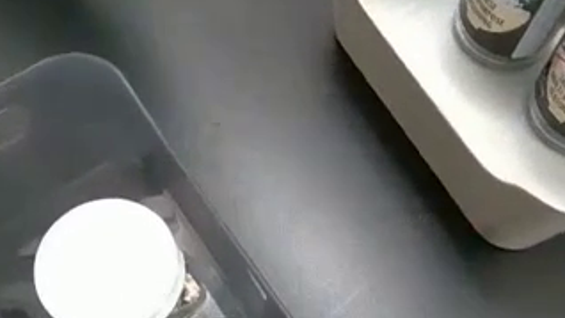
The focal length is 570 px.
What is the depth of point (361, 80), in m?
0.33
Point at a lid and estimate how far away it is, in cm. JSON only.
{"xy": [109, 254], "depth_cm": 18.3}
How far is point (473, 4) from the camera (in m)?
0.31
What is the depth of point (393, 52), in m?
0.27
